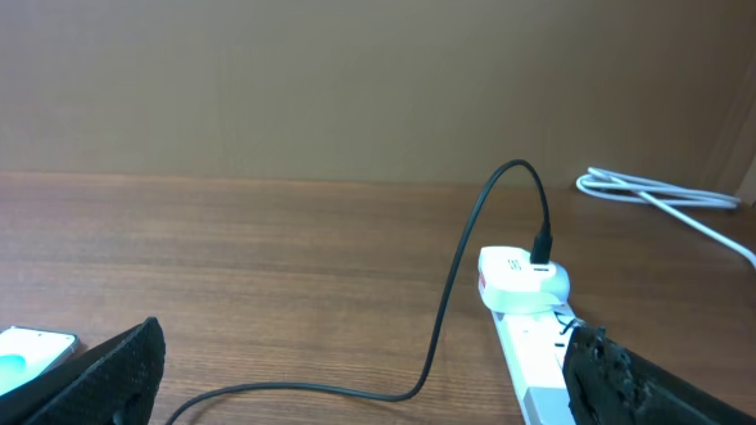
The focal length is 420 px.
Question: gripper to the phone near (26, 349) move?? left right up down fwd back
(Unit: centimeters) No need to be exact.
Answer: I can touch the phone near (26, 349) with my fingertips by moving 26 cm to the left, 17 cm down and 17 cm forward.

